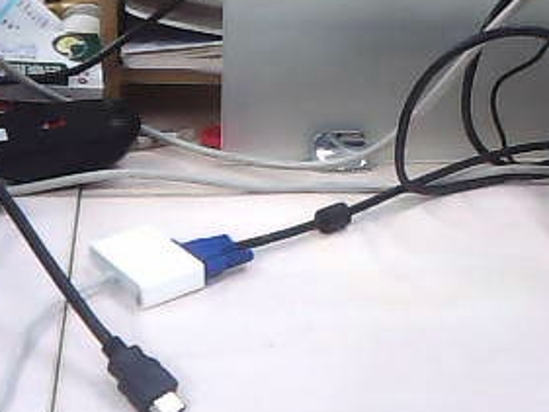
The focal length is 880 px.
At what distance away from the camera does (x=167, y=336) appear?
44.5cm

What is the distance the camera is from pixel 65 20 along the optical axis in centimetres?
67.8

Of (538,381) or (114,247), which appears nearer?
(538,381)

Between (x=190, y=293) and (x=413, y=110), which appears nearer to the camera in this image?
(x=190, y=293)

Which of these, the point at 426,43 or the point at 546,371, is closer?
the point at 546,371

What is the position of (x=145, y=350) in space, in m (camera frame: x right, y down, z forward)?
(-0.062, 0.070, 0.433)

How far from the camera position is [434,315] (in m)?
0.473

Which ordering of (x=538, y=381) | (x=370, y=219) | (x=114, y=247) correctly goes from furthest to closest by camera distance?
1. (x=370, y=219)
2. (x=114, y=247)
3. (x=538, y=381)

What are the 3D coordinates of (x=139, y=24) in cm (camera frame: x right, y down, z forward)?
(-9.7, -13.1, 64.1)

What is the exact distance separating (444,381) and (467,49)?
0.246 metres

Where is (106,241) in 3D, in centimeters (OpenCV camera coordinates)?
(-9.4, 2.0, 50.1)

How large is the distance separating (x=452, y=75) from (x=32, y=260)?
0.305 metres

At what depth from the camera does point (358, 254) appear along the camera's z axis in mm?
532

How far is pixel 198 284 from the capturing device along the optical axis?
0.482m

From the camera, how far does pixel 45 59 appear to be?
2.051 ft

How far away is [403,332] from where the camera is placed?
0.456m

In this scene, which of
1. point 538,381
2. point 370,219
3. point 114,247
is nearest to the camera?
point 538,381

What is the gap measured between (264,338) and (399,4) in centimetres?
27.2

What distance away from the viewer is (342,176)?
628mm

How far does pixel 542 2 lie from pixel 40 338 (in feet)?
1.280

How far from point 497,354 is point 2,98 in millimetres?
379

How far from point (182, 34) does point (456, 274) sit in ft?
0.914

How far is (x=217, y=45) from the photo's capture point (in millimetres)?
647
